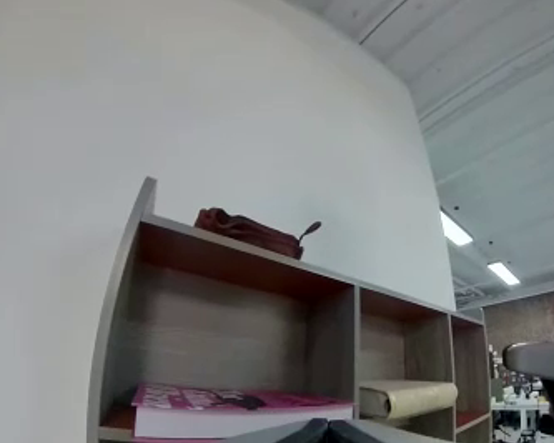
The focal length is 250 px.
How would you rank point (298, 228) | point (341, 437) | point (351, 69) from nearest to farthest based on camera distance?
point (341, 437) < point (298, 228) < point (351, 69)

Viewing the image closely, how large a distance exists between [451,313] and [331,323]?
0.322 metres

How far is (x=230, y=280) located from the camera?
396mm

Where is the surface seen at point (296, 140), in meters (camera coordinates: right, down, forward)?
(0.052, -0.231, 0.741)

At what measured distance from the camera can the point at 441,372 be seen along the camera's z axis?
1.299ft

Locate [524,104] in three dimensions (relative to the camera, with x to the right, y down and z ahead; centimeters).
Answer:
(164.1, -99.2, 129.3)

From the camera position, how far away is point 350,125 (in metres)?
0.925

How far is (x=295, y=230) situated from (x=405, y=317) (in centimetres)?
32.8

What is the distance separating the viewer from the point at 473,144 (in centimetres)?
168.2

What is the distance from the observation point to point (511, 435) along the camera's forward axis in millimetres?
1220

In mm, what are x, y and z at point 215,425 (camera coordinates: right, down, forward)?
(-67, 183, 184)

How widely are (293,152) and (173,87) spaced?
1.132ft

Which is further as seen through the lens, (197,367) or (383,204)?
(383,204)

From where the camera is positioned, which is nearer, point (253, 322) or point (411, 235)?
point (253, 322)

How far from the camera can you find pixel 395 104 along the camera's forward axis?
49.87 inches

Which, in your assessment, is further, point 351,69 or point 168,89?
point 351,69

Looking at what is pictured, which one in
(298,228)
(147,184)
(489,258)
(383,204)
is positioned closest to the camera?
(147,184)

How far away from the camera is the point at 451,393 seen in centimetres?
31.8

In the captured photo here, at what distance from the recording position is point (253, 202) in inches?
22.36

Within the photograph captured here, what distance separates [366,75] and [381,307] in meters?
1.262

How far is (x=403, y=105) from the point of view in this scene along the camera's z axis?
1322 mm

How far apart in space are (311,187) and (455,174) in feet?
6.435

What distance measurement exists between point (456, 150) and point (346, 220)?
1746 millimetres
